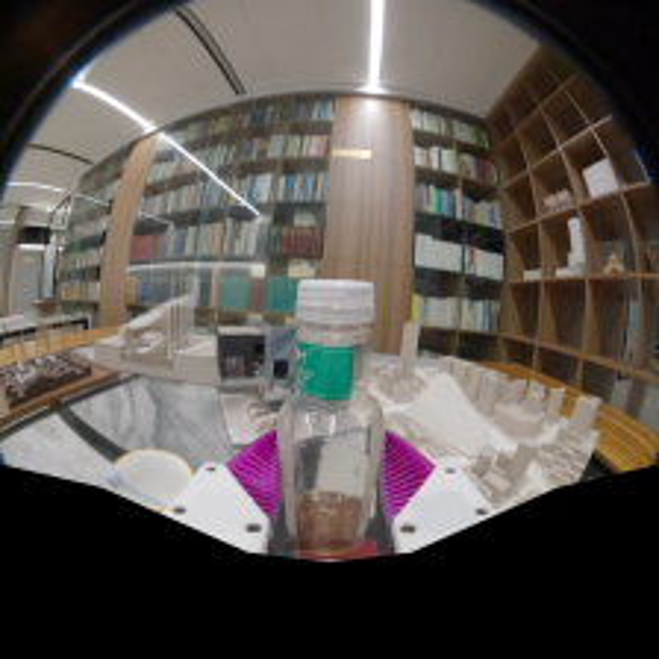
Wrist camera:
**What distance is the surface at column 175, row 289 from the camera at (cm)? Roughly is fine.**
About 219 cm from the camera.

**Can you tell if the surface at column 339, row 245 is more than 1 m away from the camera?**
Yes

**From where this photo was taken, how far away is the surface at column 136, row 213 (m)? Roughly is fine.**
Maybe 2.13 m.

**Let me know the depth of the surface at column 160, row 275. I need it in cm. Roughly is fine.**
It's roughly 219 cm from the lens.

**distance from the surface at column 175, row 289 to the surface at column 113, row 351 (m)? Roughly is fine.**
Estimated: 1.83 m.

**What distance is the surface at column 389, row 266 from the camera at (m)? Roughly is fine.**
It's 2.01 m away.

